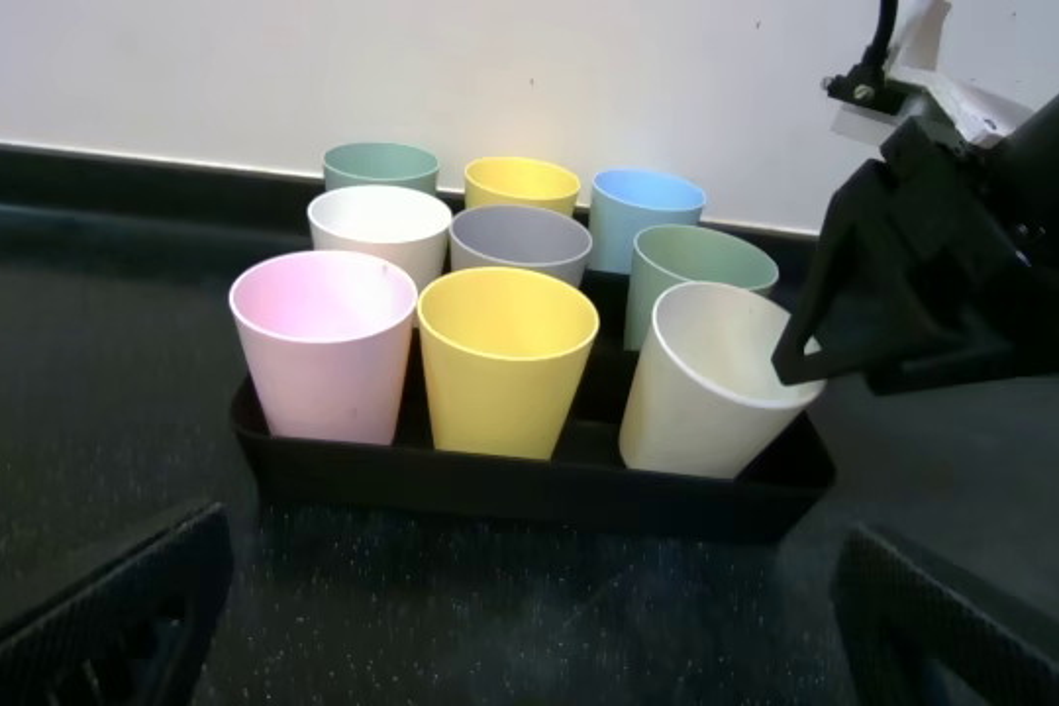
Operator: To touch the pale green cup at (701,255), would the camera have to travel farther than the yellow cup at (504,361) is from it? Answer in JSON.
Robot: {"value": "yes"}
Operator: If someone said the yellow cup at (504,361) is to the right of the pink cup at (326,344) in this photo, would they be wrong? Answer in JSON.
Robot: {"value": "no"}
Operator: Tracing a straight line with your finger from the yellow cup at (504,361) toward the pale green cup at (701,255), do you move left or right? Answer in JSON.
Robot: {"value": "right"}
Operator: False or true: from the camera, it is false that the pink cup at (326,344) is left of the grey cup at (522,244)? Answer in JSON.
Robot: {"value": "false"}
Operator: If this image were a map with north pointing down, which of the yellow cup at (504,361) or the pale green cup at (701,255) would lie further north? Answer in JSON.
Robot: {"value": "the yellow cup"}
